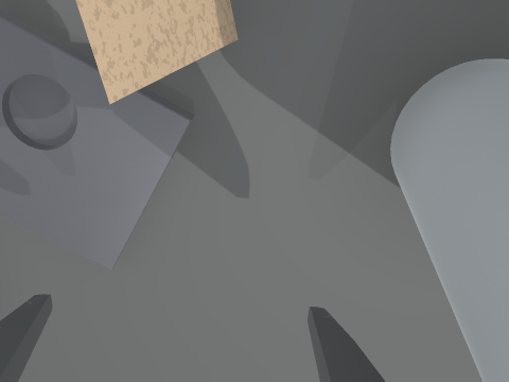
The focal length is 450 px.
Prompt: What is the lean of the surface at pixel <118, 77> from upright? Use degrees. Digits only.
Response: 19

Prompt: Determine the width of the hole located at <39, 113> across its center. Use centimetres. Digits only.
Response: 3

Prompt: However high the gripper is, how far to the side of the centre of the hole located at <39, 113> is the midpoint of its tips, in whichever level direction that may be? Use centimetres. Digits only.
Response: 8

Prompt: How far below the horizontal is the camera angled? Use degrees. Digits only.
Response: 66

